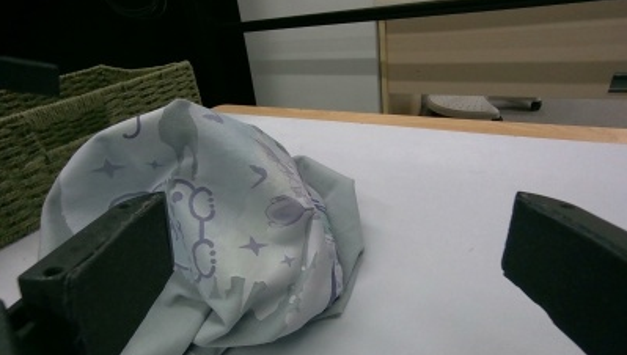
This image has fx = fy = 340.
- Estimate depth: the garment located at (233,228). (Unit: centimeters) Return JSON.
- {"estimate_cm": 19.6}
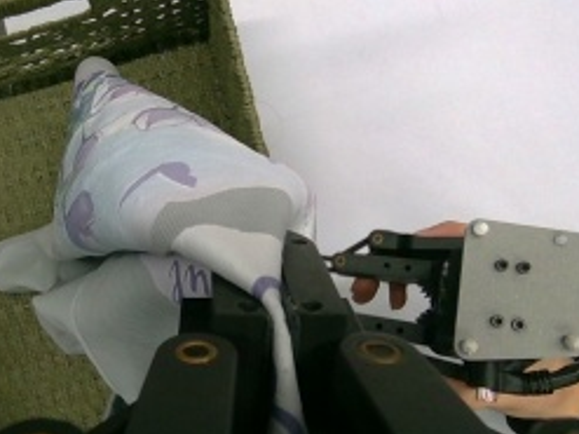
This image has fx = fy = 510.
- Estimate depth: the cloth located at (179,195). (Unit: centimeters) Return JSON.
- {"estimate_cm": 10.8}
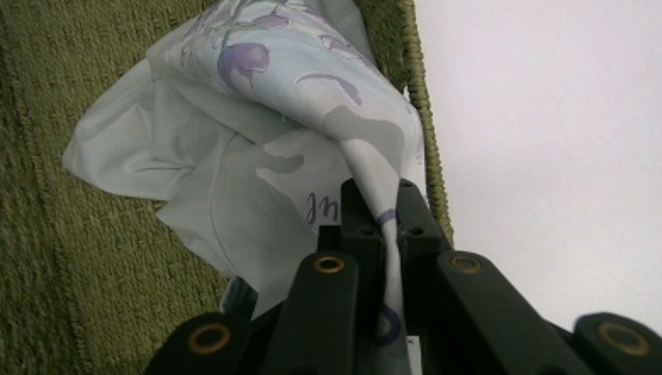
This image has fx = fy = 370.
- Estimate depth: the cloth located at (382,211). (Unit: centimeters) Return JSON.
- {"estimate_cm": 9.2}
